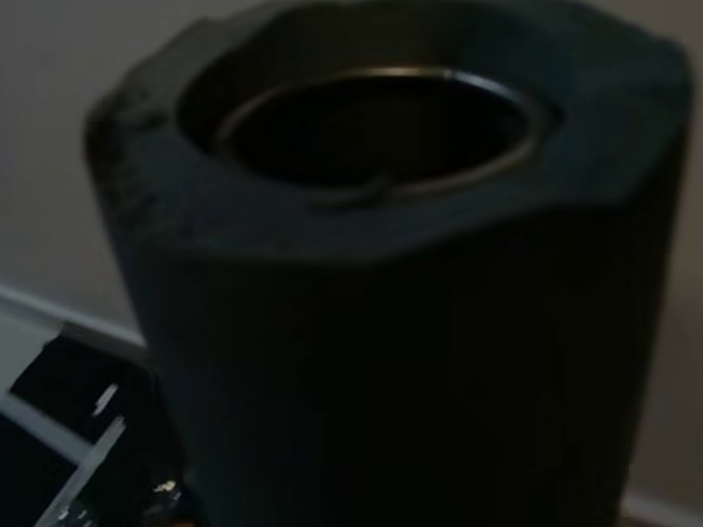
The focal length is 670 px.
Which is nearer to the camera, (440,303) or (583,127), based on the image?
(440,303)

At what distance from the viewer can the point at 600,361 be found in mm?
103

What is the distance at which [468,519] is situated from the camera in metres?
0.084

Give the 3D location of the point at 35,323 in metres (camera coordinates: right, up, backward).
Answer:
(-0.612, -0.116, -1.273)

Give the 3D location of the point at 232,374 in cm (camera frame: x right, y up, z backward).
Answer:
(-1.2, -1.1, -7.0)

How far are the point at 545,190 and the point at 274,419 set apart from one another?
41mm

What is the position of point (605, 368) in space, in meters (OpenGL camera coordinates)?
(0.039, -0.016, -0.107)

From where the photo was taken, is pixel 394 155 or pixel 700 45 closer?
pixel 394 155

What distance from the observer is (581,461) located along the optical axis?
3.85 inches

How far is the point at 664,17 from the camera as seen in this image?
300mm

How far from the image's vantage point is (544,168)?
0.286 ft

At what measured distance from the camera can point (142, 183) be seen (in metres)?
0.073

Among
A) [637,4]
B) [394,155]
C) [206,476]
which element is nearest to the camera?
[206,476]

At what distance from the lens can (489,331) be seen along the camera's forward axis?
0.071m

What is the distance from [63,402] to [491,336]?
1175mm

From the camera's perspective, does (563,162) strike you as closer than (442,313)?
No

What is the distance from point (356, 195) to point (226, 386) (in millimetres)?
24

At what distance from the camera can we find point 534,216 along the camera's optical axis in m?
0.071

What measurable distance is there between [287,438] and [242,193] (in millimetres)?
27

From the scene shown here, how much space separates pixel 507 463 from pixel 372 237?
0.118ft

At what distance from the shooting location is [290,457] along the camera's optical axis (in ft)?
0.245

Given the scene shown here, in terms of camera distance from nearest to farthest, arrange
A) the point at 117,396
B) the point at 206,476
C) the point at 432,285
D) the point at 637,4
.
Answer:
the point at 432,285 → the point at 206,476 → the point at 637,4 → the point at 117,396

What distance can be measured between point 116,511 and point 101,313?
0.981 ft
